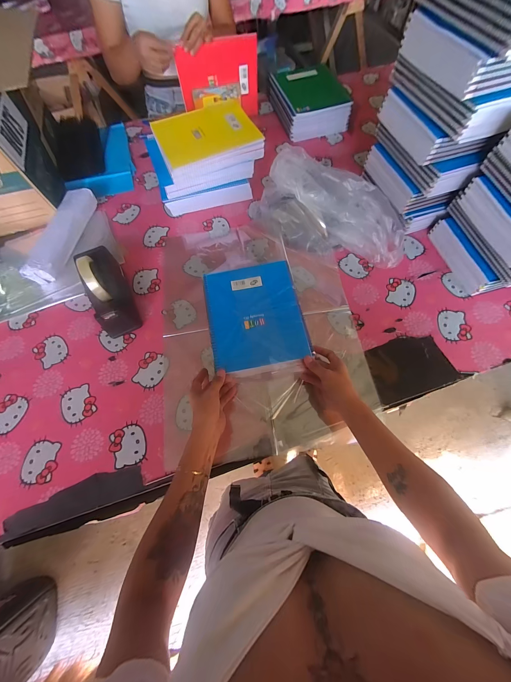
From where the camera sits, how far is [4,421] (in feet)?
1.800

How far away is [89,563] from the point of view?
3.962ft

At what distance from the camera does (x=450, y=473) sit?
1.339m

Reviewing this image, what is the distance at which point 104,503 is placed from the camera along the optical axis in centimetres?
49.0

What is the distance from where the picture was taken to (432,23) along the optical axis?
18.28 inches

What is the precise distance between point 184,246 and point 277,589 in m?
0.738

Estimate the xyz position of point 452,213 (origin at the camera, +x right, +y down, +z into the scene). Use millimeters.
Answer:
(503, -325, 638)

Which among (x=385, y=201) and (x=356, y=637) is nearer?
(x=356, y=637)

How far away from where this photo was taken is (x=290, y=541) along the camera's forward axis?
0.845 ft

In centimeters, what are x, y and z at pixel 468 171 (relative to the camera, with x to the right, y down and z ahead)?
(49.0, -39.1, 57.4)

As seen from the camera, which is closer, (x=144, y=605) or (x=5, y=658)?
(x=144, y=605)

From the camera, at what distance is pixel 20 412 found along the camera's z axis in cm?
55.9

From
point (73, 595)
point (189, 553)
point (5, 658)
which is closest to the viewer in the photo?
point (189, 553)

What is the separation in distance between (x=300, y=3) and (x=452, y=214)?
1.948 meters

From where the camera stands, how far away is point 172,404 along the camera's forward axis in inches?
21.47

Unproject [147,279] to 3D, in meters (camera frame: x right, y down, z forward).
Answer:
(-0.294, -0.166, 0.678)

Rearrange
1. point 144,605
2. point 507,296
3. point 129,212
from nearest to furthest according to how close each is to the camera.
1. point 144,605
2. point 507,296
3. point 129,212

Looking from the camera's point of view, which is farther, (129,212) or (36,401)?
(129,212)

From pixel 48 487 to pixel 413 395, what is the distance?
2.550 feet

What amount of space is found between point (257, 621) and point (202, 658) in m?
0.043

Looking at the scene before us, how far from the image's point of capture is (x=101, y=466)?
1.644ft

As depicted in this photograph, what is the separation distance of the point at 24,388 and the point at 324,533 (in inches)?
27.05

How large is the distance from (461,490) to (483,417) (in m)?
0.421
